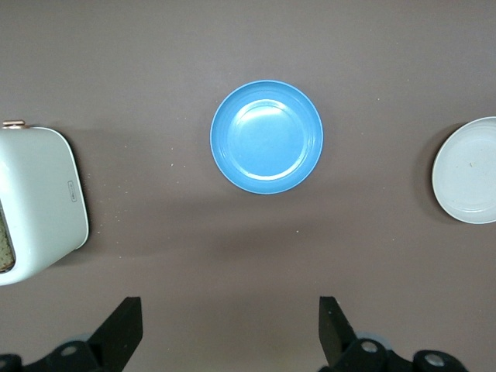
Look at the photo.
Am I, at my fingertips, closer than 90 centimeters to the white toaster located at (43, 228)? yes
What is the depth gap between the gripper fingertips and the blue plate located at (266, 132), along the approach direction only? 0.387 meters
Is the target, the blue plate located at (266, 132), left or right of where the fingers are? right
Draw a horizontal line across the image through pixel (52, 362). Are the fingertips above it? yes
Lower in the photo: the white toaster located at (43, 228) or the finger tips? the finger tips
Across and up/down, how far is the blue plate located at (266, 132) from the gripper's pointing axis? right 0.038 meters and up 0.131 meters
